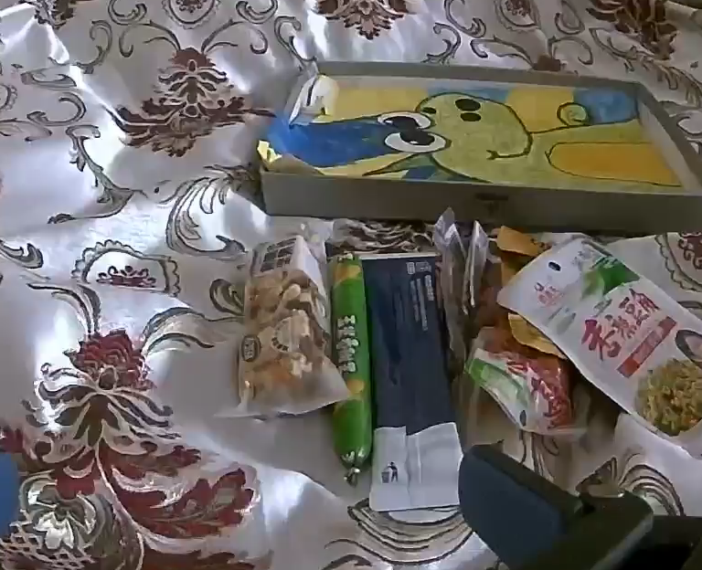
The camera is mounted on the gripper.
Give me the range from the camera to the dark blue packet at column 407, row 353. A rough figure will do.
About 34 centimeters.

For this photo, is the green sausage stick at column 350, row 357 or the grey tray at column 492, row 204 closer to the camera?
The nearer one is the green sausage stick.

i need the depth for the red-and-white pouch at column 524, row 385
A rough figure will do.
About 32 centimeters.

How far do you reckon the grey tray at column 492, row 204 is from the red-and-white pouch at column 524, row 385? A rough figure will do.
Estimated: 20 centimeters.

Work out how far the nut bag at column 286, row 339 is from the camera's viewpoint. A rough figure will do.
It's 32 centimeters away.

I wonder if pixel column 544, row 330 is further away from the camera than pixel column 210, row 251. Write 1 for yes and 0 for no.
0

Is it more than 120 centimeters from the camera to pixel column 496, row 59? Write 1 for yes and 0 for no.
0

